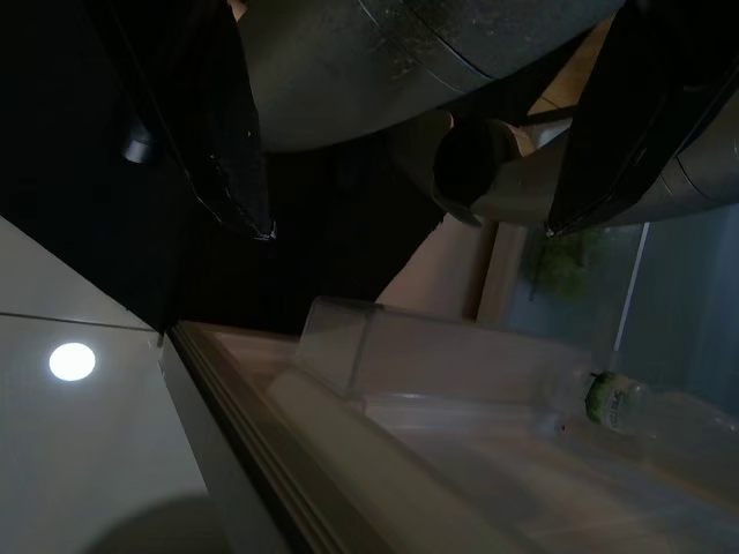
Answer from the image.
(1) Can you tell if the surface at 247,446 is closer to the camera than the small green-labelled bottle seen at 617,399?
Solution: Yep.
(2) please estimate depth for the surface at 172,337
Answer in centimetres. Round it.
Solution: 60 centimetres.
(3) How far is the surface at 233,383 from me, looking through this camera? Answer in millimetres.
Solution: 385 millimetres.
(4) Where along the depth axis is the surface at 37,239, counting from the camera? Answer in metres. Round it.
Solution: 0.58 metres.
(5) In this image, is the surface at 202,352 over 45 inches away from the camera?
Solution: Nope.
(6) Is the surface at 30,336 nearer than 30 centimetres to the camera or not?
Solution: Nope.
